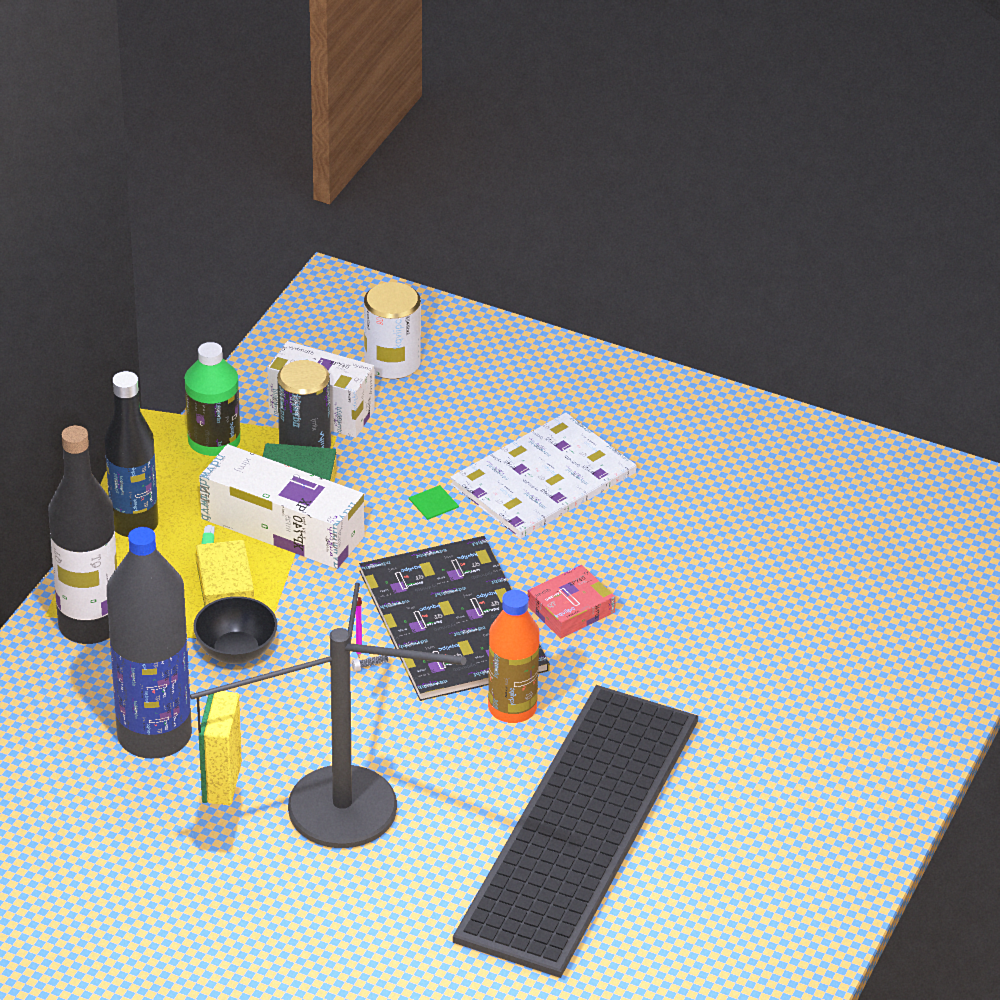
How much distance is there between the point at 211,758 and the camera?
4061 mm

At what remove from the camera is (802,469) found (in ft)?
15.369

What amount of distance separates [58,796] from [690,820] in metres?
0.729

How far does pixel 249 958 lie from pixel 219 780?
20.0 centimetres

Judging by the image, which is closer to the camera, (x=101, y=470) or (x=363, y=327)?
(x=363, y=327)

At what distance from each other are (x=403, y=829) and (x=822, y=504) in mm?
770

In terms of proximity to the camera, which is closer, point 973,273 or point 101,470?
point 101,470

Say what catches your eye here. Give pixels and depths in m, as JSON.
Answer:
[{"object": "bottle", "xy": [81, 544], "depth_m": 4.313}, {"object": "keyboard", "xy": [576, 831], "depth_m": 4.185}]

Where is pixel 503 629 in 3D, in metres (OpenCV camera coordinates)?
(0.004, 0.150, 4.252)

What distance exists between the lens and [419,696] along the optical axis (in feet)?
14.316

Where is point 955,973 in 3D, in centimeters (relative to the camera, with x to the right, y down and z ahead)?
(62.4, 64.8, 502.5)

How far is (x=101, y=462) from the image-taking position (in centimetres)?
529.9

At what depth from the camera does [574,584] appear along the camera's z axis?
447.5 centimetres

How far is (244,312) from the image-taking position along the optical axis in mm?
6074

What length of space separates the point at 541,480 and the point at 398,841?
0.635 meters

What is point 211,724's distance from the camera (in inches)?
159.44

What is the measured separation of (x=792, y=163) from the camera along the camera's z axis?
6.410 metres

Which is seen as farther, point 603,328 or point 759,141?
point 759,141
